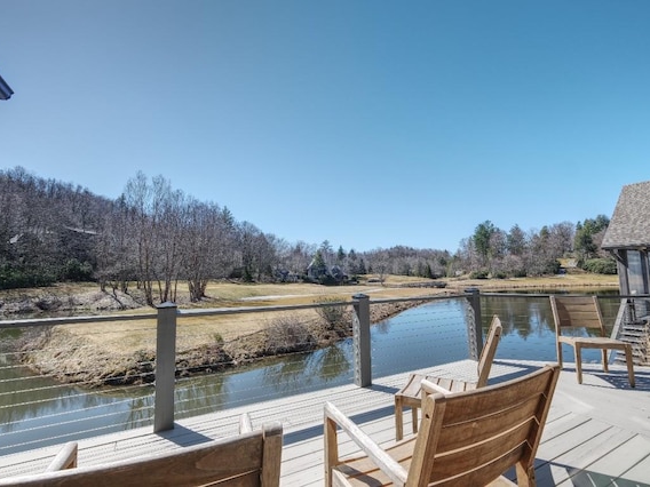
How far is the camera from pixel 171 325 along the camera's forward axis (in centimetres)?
272

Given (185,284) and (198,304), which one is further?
(185,284)

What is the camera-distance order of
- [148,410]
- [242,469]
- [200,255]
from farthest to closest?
[200,255] > [148,410] > [242,469]

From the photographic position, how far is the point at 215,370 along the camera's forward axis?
378 inches

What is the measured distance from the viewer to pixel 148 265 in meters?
20.7

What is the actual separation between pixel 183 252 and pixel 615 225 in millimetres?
22272

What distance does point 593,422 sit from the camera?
2.61 meters

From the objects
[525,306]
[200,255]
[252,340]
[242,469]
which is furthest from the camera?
[200,255]

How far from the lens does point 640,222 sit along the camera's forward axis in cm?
1096

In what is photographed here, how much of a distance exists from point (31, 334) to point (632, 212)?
71.4 ft

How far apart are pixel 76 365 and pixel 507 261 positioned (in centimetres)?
4695

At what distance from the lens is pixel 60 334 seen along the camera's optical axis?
1178cm

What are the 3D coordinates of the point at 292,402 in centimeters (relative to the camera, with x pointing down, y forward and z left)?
(154, 324, 31)

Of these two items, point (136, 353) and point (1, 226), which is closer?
point (136, 353)

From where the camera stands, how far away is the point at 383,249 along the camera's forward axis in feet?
225

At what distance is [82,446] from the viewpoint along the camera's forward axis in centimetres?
244

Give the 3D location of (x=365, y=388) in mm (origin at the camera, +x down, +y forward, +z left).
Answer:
(1555, 3591, -440)

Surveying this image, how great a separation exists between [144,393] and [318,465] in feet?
25.0

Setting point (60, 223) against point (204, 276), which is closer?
point (204, 276)

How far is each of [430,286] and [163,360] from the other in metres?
35.7

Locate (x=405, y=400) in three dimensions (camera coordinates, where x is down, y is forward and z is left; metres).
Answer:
(1.06, 2.25, -0.55)

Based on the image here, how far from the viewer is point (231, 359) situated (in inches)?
401

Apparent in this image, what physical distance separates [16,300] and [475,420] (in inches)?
1048
